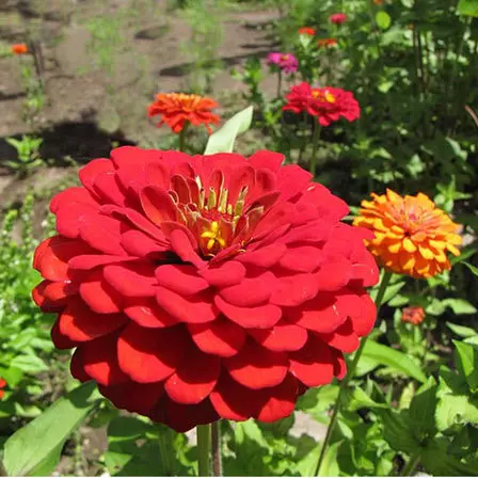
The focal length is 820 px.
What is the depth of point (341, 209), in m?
0.384
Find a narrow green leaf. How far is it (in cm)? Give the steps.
Pixel: (394, 360)
Opposite edges: (365, 345), (426, 377)
Apparent span = √((426 - 365)² + (377 - 345)²) = 69 px
Physical span ≈ 4.4 cm
Depth = focal length × physical span / apparent span = 820 × 4.4 / 69 = 52.3 cm
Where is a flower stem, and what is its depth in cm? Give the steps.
Pixel: (350, 373)
Opposite edges: (316, 474), (388, 271)
Apparent span = √((388 - 316)² + (474 - 271)²) = 215 px
Physical span ≈ 13.1 cm
Depth = focal length × physical span / apparent span = 820 × 13.1 / 215 = 50.0 cm
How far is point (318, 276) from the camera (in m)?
0.346
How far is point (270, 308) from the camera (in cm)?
33.5
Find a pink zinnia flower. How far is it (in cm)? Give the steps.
Pixel: (322, 102)
Opposite edges: (286, 96), (360, 110)
Apparent span = √((360 - 286)² + (110 - 96)²) = 75 px
Physical span ≈ 6.9 cm
Depth = focal length × physical span / apparent span = 820 × 6.9 / 75 = 75.4 cm
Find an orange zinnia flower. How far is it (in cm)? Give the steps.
Pixel: (410, 234)
Opposite edges: (362, 205), (457, 255)
Apparent span = √((457 - 362)² + (255 - 205)²) = 107 px
Physical span ≈ 6.5 cm
Depth = focal length × physical span / apparent span = 820 × 6.5 / 107 = 49.8 cm
